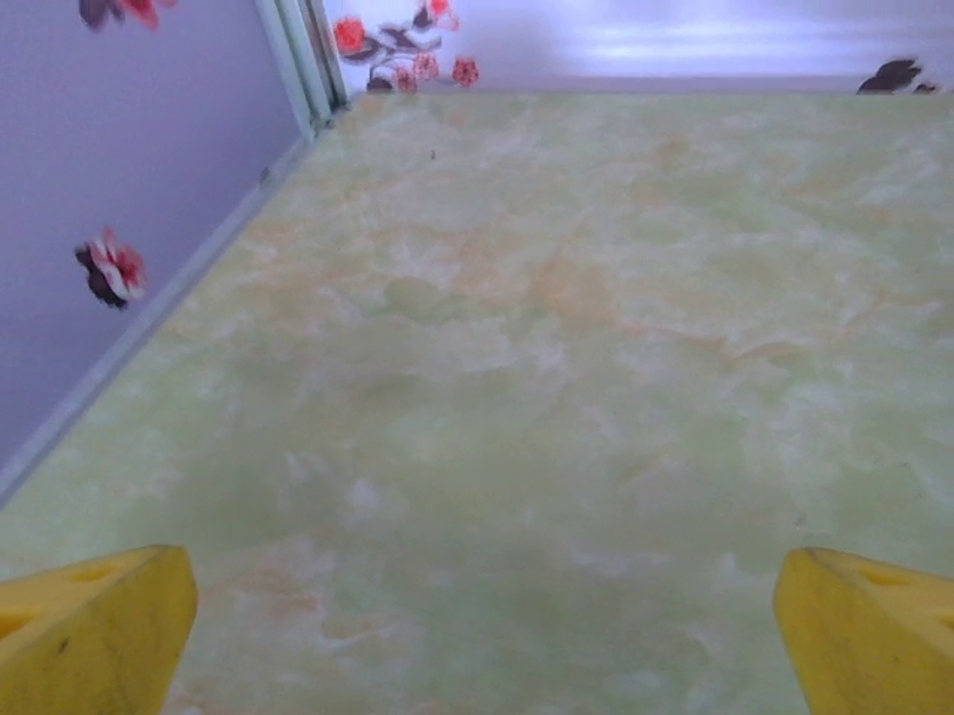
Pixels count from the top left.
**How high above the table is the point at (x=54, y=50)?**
about 4 inches

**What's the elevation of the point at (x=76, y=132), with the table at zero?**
about 2 inches

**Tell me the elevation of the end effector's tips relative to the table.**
about 3 inches

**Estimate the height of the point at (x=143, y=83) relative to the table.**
about 2 inches

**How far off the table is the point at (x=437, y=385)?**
about 0 inches

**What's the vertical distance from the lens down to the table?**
about 7 inches

